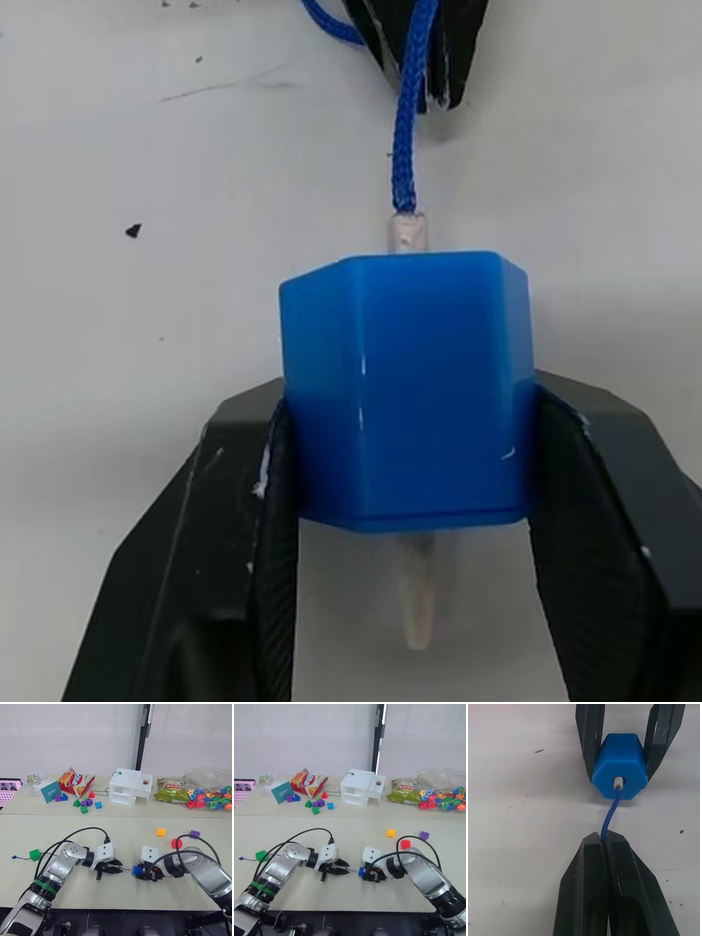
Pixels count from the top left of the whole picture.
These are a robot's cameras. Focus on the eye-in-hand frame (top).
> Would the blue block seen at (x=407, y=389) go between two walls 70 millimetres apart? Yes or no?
yes
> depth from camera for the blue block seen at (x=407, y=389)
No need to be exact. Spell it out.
eighty millimetres
